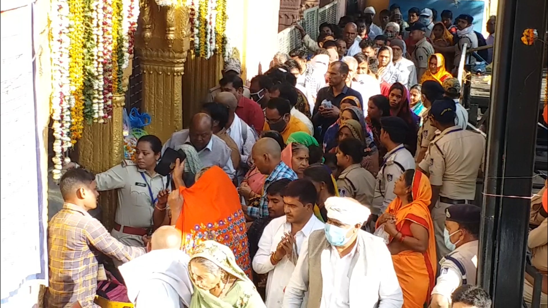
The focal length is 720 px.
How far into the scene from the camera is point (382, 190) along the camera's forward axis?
18.9 feet

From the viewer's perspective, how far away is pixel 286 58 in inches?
423

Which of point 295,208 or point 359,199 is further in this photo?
point 359,199

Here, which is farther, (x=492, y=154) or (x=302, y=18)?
(x=302, y=18)

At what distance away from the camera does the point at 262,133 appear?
679 centimetres

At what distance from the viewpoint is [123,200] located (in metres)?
5.34

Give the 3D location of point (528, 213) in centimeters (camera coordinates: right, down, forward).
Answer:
(150, 35, 422)

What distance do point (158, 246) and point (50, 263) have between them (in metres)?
0.72

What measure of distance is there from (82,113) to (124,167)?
53 cm

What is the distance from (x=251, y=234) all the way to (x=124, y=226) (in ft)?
3.21

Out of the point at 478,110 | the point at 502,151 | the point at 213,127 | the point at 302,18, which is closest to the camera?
the point at 502,151

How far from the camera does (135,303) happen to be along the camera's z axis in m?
4.00

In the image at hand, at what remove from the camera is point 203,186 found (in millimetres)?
4832

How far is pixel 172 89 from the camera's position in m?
7.65

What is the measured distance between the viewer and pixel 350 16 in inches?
719

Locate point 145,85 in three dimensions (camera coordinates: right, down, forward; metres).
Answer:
(-1.39, -0.74, 7.72)

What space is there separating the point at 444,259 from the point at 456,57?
9598 millimetres

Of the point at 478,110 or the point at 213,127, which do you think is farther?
the point at 478,110

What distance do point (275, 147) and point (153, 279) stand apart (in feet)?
6.03

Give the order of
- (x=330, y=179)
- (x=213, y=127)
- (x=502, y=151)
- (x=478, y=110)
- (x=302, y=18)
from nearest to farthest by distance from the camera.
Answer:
(x=502, y=151) → (x=330, y=179) → (x=213, y=127) → (x=478, y=110) → (x=302, y=18)

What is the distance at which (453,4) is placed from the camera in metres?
19.7

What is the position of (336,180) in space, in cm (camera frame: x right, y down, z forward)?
(51, 22, 590)

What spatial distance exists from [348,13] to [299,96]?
12665mm
